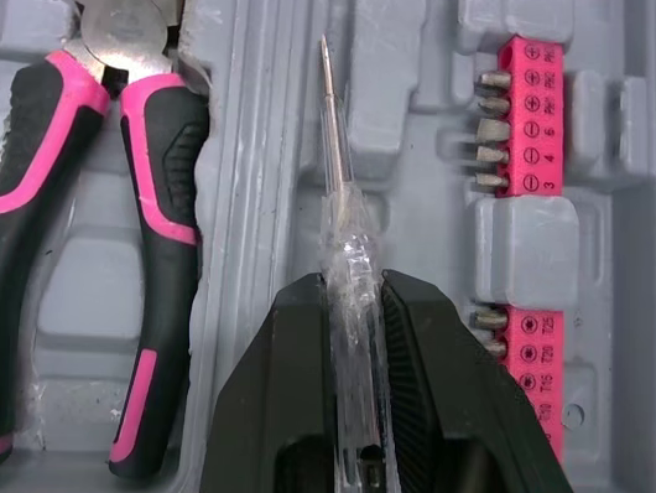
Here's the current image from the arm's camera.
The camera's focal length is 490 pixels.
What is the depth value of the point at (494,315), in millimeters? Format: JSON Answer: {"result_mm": 134}
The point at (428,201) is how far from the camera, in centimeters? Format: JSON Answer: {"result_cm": 14.4}
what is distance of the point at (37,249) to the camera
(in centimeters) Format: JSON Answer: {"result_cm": 12.3}
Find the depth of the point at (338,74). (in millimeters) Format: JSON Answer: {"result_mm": 136}
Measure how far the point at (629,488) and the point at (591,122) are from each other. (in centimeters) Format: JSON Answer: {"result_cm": 10.3}
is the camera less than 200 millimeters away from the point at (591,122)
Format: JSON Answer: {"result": true}
